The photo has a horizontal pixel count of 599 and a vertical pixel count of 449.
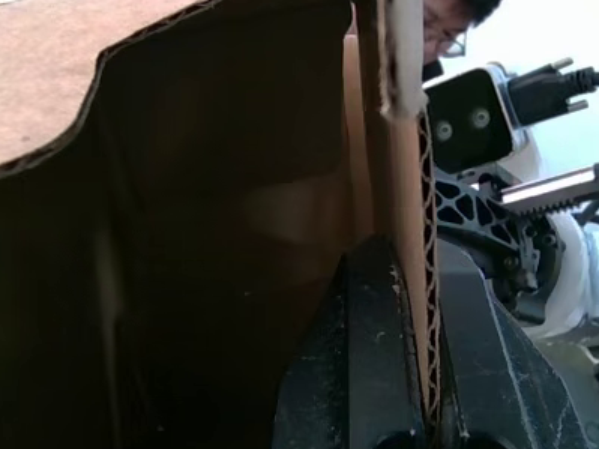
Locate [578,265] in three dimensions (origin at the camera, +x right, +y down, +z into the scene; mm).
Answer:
(132, 19, 272)

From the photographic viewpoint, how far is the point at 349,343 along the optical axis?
0.222 feet

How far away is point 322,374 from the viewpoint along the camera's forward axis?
0.07 meters

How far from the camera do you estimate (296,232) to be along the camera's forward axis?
0.16m

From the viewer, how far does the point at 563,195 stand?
0.696 feet

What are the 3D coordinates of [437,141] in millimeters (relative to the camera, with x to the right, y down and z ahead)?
(53, -32, 225)

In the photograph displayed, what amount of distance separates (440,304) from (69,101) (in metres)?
0.05

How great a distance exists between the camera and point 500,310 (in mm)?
73

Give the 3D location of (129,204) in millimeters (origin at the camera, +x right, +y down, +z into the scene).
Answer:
(-43, -5, 155)

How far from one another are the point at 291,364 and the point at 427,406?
0.052 feet

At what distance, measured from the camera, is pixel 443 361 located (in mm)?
67

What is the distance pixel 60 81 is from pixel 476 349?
53 mm

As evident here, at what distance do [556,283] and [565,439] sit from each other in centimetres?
23.4

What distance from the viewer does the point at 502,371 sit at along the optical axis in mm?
64

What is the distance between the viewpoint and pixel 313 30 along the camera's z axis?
0.391 ft

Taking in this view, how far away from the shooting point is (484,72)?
0.22 m

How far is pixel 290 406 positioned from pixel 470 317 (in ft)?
0.08
